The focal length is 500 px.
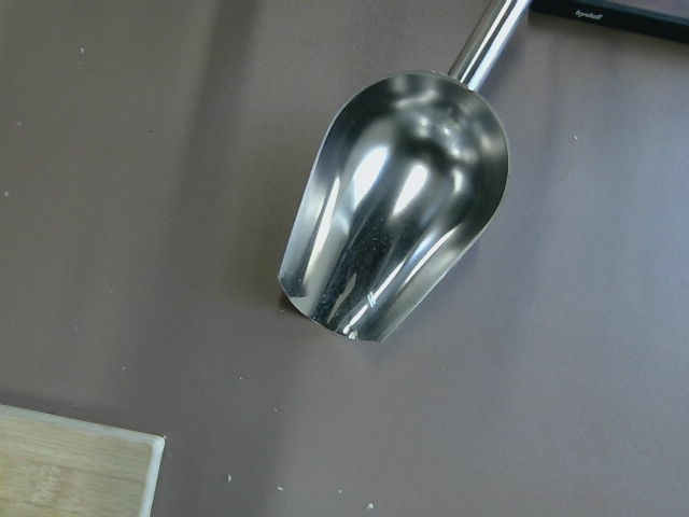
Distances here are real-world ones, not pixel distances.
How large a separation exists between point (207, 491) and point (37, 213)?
0.619 feet

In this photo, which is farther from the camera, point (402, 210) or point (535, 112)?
point (535, 112)

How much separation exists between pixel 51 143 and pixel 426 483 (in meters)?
0.295

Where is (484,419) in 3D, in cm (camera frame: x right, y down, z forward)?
(8.0, 9.4, 28.7)

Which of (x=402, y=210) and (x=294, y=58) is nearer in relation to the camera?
(x=402, y=210)

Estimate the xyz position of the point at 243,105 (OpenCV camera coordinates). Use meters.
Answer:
(-0.061, -0.091, 0.297)

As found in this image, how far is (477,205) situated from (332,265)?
84 mm

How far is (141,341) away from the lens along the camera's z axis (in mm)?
287

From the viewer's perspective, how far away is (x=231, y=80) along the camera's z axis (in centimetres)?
29.8

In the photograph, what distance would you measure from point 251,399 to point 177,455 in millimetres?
52

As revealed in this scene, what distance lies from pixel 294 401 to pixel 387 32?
8.89 inches

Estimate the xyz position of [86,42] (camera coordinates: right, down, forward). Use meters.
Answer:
(-0.156, -0.129, 0.299)

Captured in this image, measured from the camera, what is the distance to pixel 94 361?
28.5 cm

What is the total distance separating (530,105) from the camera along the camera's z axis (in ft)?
0.983

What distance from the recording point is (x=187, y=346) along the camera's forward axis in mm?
287

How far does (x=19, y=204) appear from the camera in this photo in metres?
0.291

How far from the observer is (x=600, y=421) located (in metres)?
0.287

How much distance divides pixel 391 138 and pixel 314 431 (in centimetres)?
17.0

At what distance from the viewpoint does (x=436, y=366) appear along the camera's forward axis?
0.288m

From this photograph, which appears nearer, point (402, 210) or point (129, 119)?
point (402, 210)

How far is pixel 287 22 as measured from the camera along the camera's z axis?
301 millimetres
